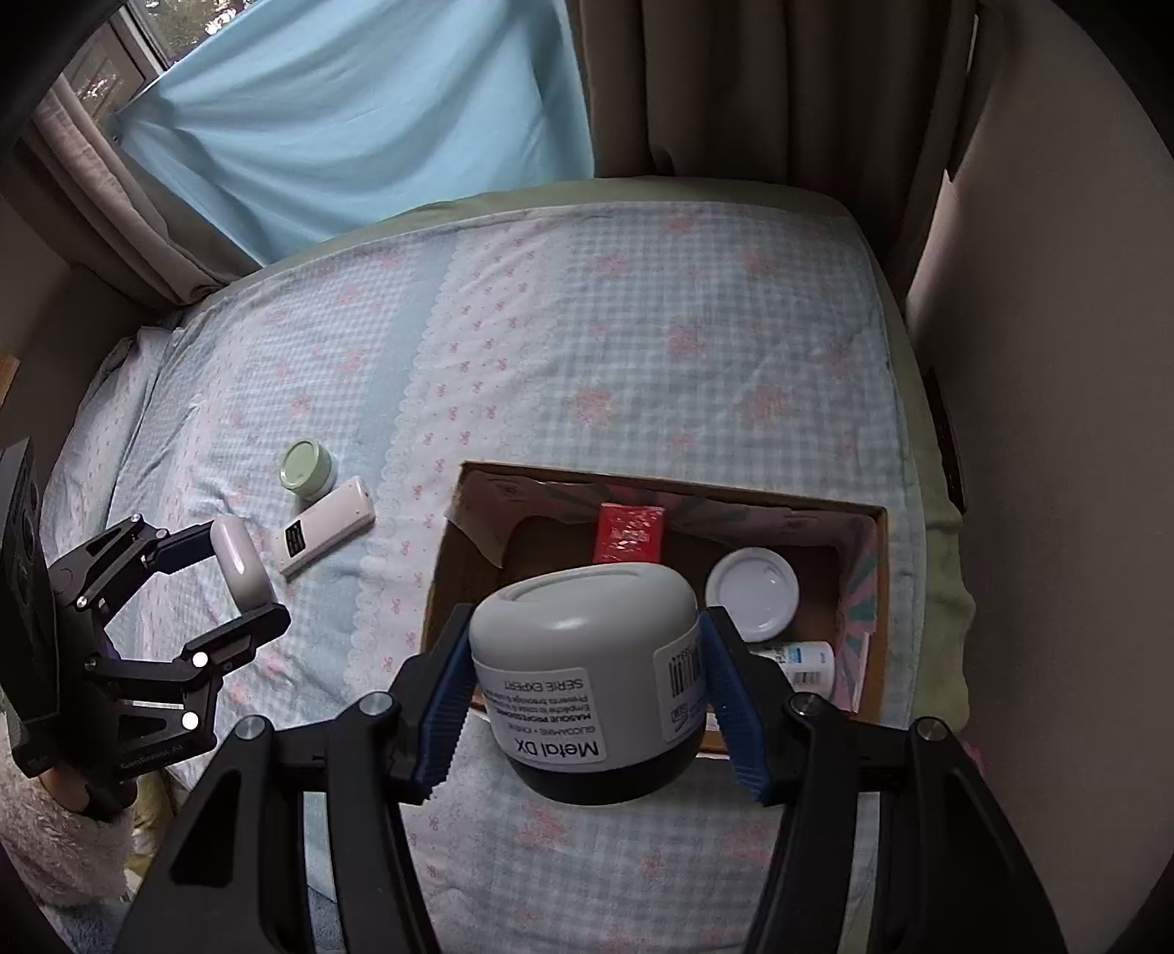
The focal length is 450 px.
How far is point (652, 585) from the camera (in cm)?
9.6
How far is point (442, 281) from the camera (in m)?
0.556
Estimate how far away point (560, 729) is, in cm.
8.0
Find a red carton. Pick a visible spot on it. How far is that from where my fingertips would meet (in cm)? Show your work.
Where the fingertips would meet: pixel (592, 626), depth ≈ 12.9 cm
Red carton: pixel (630, 531), depth ≈ 29.1 cm
Ahead = object depth - fingertip depth = 29.1 - 12.9 = 16.2 cm
Right of the fingertips ≈ 2.6 cm
Down from the fingertips ≈ -1.7 cm
Distance = sqrt(ahead^2 + right^2 + down^2) = sqrt(16.2^2 + 2.6^2 + (-1.7)^2) = 16.5 cm
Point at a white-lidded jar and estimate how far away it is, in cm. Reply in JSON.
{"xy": [751, 591], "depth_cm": 30.8}
